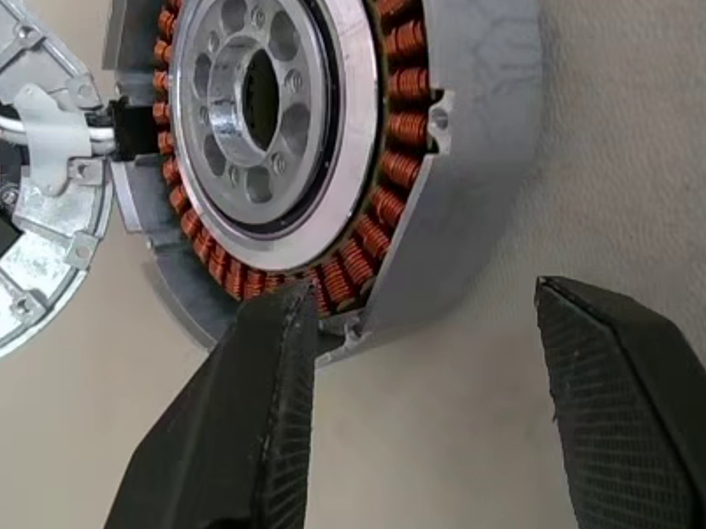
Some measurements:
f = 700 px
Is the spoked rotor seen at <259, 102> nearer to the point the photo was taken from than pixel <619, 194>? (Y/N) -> N
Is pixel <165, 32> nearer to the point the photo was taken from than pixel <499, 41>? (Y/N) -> N
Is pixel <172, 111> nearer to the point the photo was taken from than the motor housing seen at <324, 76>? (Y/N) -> N
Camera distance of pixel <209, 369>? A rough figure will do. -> 8 cm
